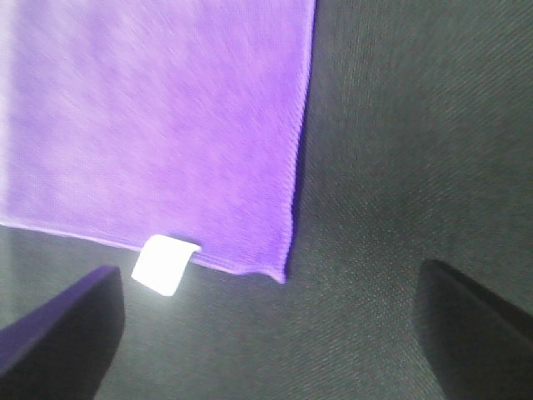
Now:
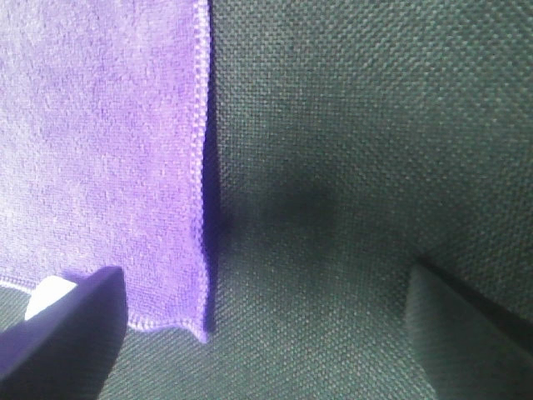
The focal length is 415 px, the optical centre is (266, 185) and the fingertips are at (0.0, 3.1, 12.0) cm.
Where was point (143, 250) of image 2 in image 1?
[241, 214]
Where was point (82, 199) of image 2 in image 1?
[196, 176]
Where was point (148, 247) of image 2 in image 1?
[246, 211]
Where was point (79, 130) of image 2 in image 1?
[202, 126]
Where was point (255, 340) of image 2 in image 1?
[321, 282]
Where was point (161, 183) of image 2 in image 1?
[263, 165]
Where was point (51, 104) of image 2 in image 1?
[181, 108]
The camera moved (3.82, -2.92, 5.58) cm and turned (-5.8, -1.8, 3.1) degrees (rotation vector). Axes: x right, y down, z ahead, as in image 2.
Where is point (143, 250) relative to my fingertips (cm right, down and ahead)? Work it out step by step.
Same point in image 1: (241, 214)
Lens distortion: small
With the camera's turn undone = (241, 214) rotated by (5.8, 1.8, -3.1) degrees = (255, 173)
Disparity in x = 255 − 143 = 112 px
Pixels from centre = 255 − 266 = -11 px
Depth = (focal length × move right − pixels from centre × move ahead) / disparity = (415 × 3.82 − (-11) × 5.58) / 112 = (1585.3 − (-61.38)) / 112 = 1646.68 / 112 = 14.7 cm
Right of the camera = (x − centre x) × depth / focal length = (143 − 266) × 14.7 / 415 = -4.4 cm
Down from the camera = (y − centre y) × depth / focal length = (250 − 185) × 14.7 / 415 = 2.3 cm
From the fingertips = (right, down, depth) − fingertips = (-4.4, 2.3, 14.7) − (0.0, 3.1, 12.0) = (-4.4, -0.8, 2.7) cm
Between the fingers? no
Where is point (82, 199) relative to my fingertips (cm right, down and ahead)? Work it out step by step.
Same point in image 1: (196, 176)
Lens distortion: small
With the camera's turn undone = (196, 176) rotated by (5.8, 1.8, -3.1) degrees = (207, 137)
Disparity in x = 207 − 82 = 125 px
Pixels from centre = 207 − 266 = -59 px
Depth = (focal length × move right − pixels from centre × move ahead) / disparity = (415 × 3.82 − (-59) × 5.58) / 125 = (1585.3 − (-329.22)) / 125 = 1914.52 / 125 = 15.3 cm
Right of the camera = (x − centre x) × depth / focal length = (82 − 266) × 15.3 / 415 = -6.8 cm
Down from the camera = (y − centre y) × depth / focal length = (199 − 185) × 15.3 / 415 = 0.5 cm
From the fingertips = (right, down, depth) − fingertips = (-6.8, 0.5, 15.3) − (0.0, 3.1, 12.0) = (-6.8, -2.6, 3.3) cm
Between the fingers? no
